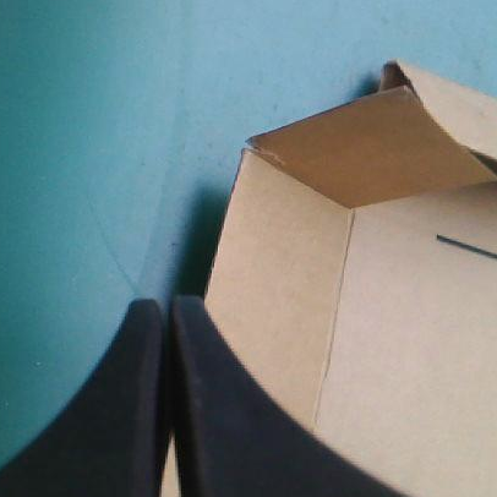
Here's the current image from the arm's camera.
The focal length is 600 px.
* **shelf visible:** No.
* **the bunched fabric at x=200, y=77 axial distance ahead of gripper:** No bunched fabric in view.
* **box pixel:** x=435, y=338
